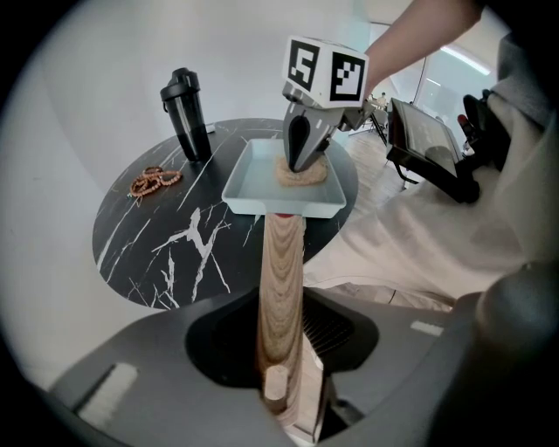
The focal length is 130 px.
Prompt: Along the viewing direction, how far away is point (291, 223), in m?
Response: Roughly 0.126 meters from the viewpoint.

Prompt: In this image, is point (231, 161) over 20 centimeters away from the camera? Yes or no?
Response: Yes.

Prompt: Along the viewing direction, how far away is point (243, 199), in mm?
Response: Maybe 155 millimeters.

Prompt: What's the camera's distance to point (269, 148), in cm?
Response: Estimated at 27.1 centimeters.

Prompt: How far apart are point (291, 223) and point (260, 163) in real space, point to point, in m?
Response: Roughly 0.195 meters in a straight line.

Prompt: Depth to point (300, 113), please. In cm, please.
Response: Its depth is about 16.6 centimeters.

